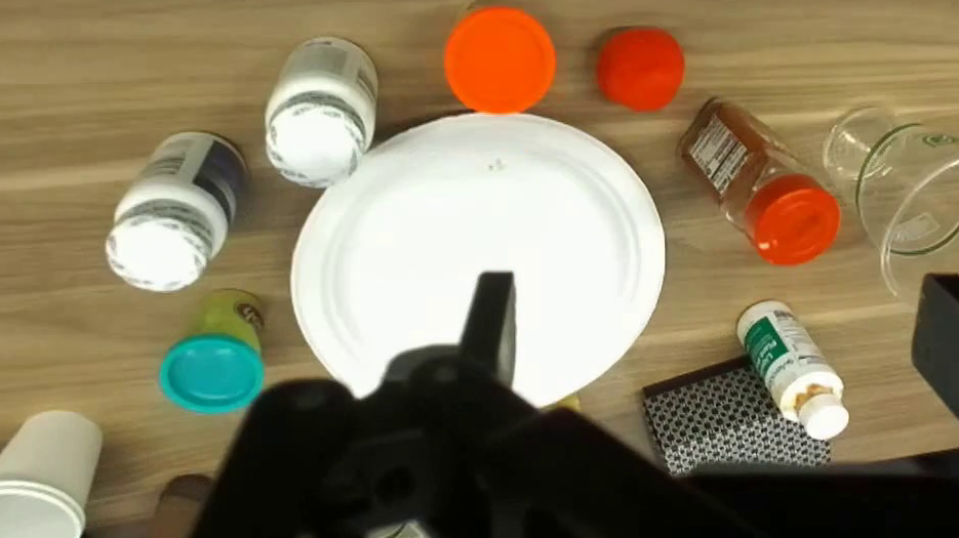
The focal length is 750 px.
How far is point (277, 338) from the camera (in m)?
0.46
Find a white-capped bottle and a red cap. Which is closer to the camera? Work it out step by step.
White-capped bottle: pixel (320, 115), depth ~ 31.0 cm
Red cap: pixel (794, 214), depth ~ 35.3 cm
Depths: 31.0 < 35.3
Closer: white-capped bottle
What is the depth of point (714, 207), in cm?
47.4
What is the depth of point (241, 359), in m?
0.40
